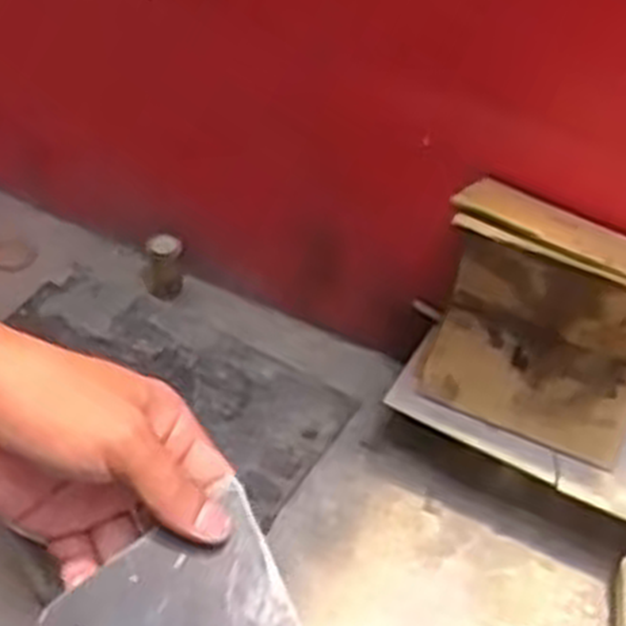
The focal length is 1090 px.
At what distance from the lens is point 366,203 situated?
1.966 metres

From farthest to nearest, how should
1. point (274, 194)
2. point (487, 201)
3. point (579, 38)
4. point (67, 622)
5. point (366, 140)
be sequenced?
point (274, 194) > point (366, 140) > point (487, 201) > point (579, 38) > point (67, 622)

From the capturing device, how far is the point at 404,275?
2.027m

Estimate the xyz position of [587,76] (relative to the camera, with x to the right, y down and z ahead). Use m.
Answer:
(0.382, -0.330, 1.491)

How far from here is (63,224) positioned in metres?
2.329

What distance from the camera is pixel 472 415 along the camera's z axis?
191.6 centimetres

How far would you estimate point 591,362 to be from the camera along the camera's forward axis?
1.918 m

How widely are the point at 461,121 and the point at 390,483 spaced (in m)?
0.722

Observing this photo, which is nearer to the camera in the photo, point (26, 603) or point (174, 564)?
point (174, 564)

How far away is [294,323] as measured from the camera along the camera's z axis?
2212mm

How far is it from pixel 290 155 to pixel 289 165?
0.066ft

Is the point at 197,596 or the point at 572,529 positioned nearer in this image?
the point at 197,596

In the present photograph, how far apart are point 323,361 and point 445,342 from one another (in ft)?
1.017

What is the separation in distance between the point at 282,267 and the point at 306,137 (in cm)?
32.3

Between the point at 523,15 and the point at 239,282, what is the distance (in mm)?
970

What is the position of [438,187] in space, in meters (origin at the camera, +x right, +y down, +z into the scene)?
(0.212, -0.211, 1.820)

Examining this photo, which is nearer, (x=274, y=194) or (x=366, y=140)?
(x=366, y=140)

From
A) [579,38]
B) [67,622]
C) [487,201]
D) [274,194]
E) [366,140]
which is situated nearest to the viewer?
[67,622]

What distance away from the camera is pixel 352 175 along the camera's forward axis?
1931mm

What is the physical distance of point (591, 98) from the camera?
5.034 feet

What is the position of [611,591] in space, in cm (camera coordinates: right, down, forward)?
(52.2, 48.5, 190.2)

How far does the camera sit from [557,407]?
189.6cm

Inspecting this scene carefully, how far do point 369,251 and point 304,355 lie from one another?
28.7 centimetres
